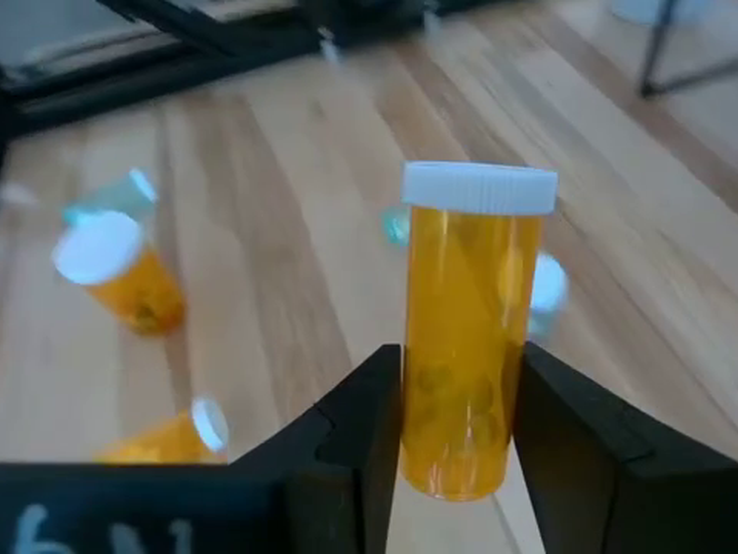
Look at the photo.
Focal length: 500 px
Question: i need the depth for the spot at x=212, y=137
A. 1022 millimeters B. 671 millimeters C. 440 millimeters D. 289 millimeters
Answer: C. 440 millimeters

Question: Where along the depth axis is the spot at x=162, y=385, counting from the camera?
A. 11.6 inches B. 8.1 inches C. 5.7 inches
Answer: A. 11.6 inches

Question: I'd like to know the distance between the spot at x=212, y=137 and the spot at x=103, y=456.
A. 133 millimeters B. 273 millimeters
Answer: B. 273 millimeters

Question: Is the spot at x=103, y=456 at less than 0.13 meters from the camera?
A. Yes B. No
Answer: B. No

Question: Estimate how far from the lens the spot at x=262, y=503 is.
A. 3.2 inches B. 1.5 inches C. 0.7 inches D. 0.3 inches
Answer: B. 1.5 inches

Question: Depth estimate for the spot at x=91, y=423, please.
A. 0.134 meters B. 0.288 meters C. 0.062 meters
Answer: B. 0.288 meters

